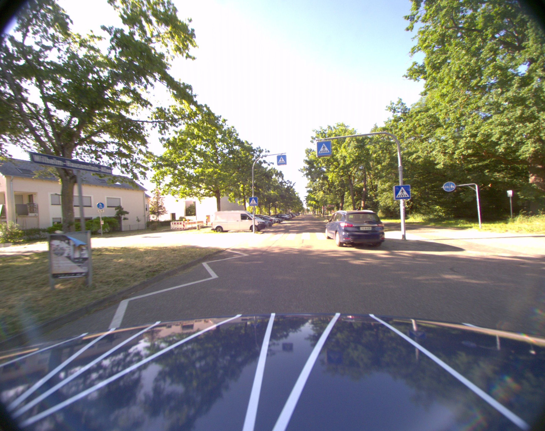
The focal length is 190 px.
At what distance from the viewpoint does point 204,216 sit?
51069mm

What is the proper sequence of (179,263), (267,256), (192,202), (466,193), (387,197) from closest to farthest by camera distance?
(179,263) < (267,256) < (466,193) < (387,197) < (192,202)

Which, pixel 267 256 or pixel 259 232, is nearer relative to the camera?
pixel 267 256

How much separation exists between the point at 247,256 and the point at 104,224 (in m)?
27.1

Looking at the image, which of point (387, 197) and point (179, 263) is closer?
point (179, 263)

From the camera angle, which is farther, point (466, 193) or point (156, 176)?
point (156, 176)

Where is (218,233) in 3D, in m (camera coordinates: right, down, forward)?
(-5.12, 1.44, 17.82)

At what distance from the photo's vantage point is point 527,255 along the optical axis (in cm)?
660

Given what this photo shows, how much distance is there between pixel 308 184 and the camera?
4175 centimetres

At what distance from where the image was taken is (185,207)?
53.4 metres

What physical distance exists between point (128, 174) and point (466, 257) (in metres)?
13.6

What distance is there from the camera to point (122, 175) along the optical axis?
816 centimetres

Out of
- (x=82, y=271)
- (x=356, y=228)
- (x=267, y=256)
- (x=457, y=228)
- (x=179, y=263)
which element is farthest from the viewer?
(x=457, y=228)

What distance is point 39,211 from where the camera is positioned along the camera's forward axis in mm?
22106

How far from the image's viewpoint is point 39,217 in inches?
872

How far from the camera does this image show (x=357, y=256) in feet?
22.8

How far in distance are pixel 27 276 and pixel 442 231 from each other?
19.9 metres

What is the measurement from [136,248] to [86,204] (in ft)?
76.4

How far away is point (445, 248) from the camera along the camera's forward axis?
8.25 m

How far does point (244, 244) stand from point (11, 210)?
27395 millimetres

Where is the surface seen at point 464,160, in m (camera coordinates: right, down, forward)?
(18.51, -5.52, 18.50)

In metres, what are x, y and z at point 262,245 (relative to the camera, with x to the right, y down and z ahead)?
(-0.62, 1.55, 10.57)

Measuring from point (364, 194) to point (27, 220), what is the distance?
163 ft
